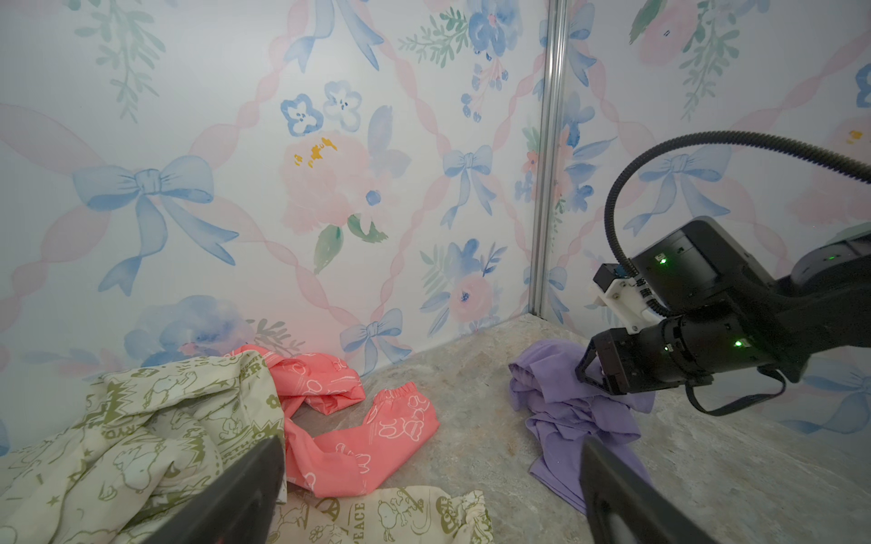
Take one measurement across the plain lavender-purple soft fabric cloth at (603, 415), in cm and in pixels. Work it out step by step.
Real size: about 18.0 cm
Endpoints: (534, 434), (653, 403)
Size in pixels = sqrt((653 - 534)^2 + (434 - 403)^2) = 123 px
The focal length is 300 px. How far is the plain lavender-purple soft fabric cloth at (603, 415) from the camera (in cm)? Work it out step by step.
Distance = focal length * real size / size in pixels = 300 * 18.0 / 123 = 43.9 cm
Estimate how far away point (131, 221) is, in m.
0.408
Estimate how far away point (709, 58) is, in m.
0.515
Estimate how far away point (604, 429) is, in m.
0.407
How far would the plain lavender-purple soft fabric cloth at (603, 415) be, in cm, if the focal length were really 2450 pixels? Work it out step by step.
Distance = focal length * real size / size in pixels = 2450 * 18.0 / 123 = 358.5 cm
